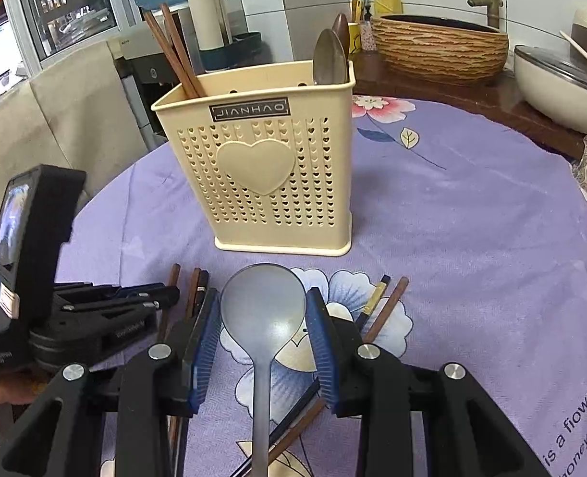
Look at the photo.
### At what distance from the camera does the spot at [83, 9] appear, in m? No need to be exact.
0.60 m

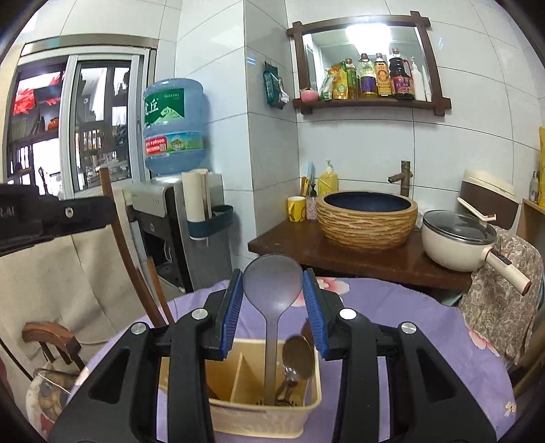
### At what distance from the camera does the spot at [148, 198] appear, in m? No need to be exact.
0.68 m

